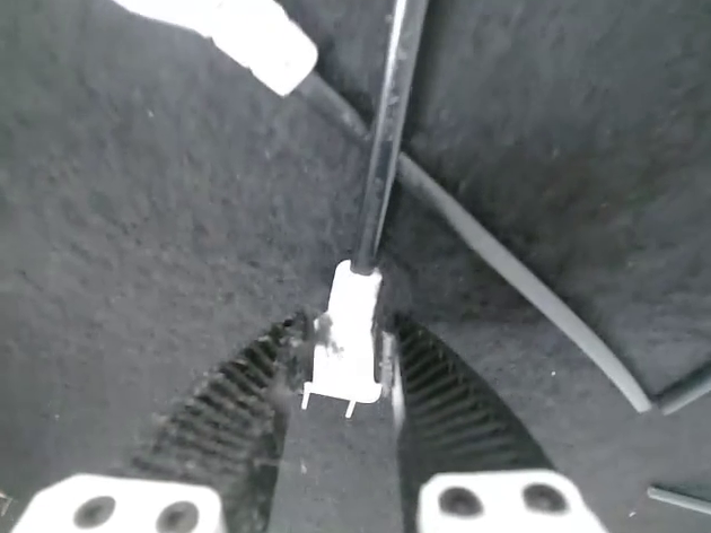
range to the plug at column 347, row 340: 4.6 in
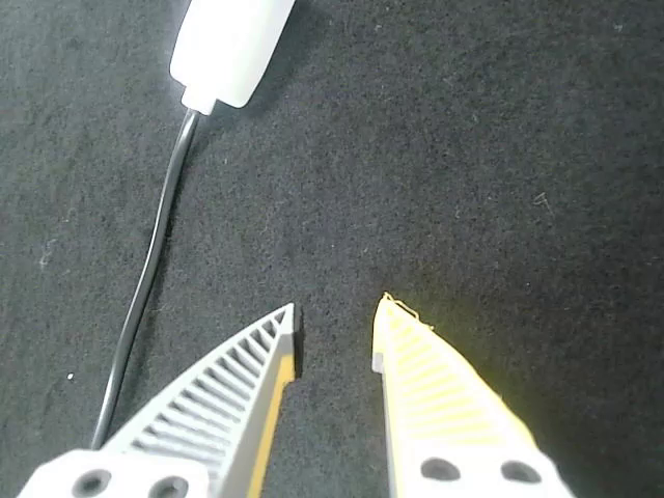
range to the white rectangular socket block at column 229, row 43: 6.6 in
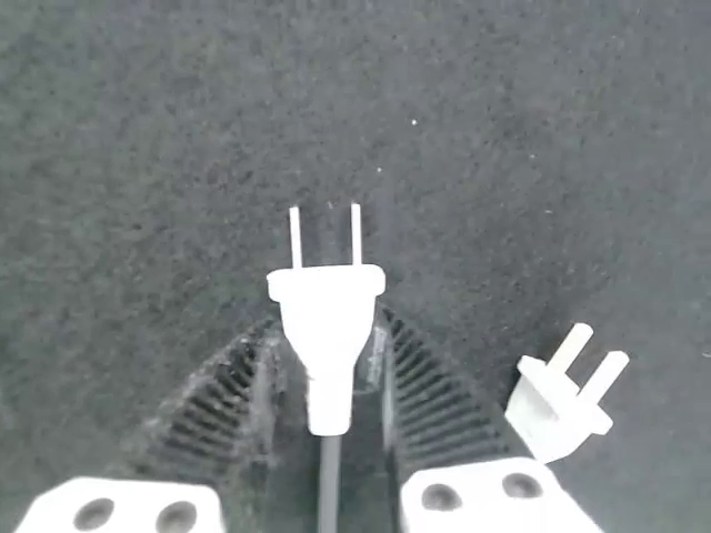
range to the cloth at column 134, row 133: 3.9 in
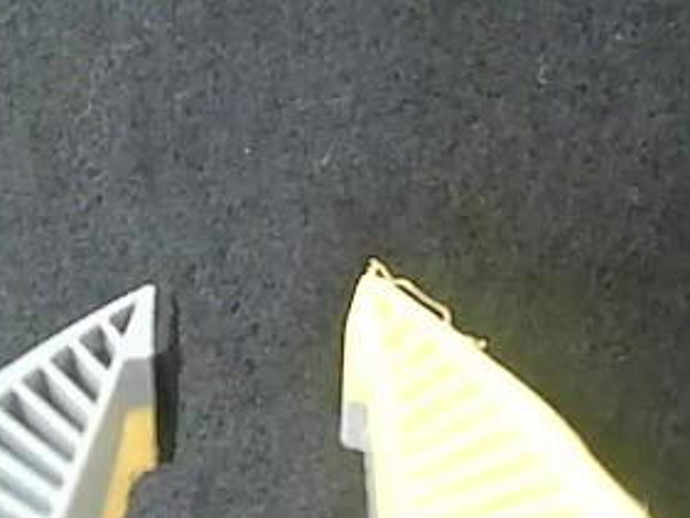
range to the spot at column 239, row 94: 6.3 in
